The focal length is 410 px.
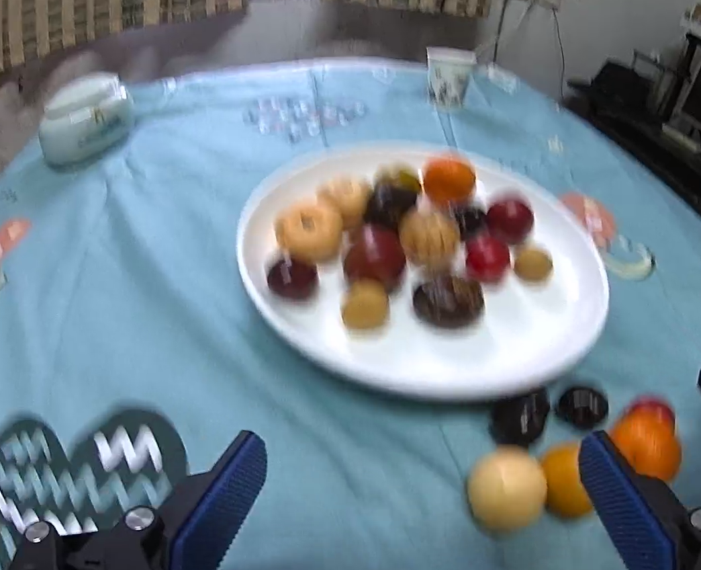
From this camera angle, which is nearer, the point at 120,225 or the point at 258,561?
the point at 258,561

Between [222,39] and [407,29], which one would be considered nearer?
[222,39]

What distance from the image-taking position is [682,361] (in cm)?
23.0

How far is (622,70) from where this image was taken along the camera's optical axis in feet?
3.18

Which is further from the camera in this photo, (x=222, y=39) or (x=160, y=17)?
(x=222, y=39)

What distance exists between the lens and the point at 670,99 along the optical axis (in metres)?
1.12

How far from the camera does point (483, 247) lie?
10.40 inches

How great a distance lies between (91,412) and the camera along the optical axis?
197 mm

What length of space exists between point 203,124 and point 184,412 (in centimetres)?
40.3

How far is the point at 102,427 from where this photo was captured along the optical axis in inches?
7.52

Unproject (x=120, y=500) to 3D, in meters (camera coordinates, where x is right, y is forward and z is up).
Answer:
(-0.120, 0.162, -0.101)

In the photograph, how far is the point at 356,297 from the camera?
23.0 cm

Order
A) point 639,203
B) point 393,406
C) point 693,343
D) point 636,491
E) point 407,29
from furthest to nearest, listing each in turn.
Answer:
point 407,29, point 639,203, point 693,343, point 393,406, point 636,491

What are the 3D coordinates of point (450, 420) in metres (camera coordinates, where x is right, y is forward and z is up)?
(0.052, 0.205, -0.071)

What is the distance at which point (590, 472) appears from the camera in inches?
3.56

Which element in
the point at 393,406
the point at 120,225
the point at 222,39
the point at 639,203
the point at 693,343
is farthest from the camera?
the point at 222,39

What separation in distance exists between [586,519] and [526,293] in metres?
0.16

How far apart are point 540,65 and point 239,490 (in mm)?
1480

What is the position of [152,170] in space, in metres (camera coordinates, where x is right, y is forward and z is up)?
(-0.214, 0.392, 0.123)

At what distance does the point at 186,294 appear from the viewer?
264mm

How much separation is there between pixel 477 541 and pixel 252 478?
4.60 inches

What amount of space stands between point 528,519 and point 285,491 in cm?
11.0

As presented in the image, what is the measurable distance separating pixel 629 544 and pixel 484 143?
0.48 m
